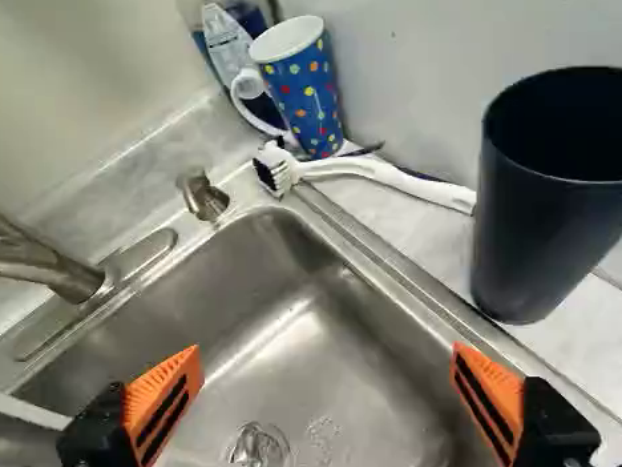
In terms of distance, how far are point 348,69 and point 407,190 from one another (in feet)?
0.52

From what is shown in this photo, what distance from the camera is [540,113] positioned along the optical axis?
191 mm

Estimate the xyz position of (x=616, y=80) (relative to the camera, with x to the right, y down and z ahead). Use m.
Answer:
(0.158, -0.079, 0.166)

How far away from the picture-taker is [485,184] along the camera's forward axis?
0.18m

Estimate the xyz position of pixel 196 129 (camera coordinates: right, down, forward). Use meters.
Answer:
(-0.168, -0.149, 0.498)

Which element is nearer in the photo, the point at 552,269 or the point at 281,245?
the point at 552,269

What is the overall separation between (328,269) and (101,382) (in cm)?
36.7

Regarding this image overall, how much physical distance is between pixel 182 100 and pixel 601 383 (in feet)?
1.88

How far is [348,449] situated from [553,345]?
0.30 metres

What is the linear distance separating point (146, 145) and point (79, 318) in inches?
9.87

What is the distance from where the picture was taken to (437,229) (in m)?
0.34

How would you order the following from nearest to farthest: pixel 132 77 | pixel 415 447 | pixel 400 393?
pixel 415 447 → pixel 400 393 → pixel 132 77

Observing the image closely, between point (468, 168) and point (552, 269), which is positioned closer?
point (552, 269)

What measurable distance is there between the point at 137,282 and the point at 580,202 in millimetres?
462

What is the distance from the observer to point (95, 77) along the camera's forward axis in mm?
428

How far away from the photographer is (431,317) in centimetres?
28.1

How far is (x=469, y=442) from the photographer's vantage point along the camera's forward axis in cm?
29.6

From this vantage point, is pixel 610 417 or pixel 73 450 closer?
pixel 73 450

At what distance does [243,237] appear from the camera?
0.46 meters

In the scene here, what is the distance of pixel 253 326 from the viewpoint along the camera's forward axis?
534mm

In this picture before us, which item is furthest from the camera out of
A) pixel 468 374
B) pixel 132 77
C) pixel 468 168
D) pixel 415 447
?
pixel 132 77

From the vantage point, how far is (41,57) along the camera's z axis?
39.1cm

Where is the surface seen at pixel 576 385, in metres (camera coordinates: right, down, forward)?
(0.197, 0.111, 0.212)
